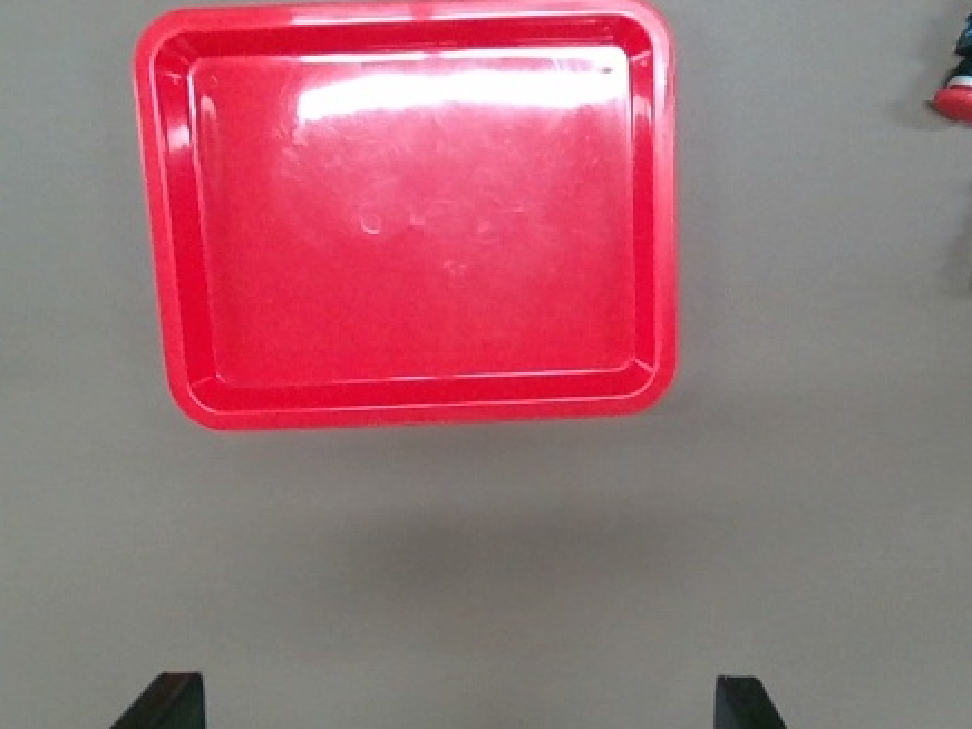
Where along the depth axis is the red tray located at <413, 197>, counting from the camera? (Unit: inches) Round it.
That's 22 inches.
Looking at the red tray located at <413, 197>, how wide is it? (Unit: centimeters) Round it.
33 centimeters
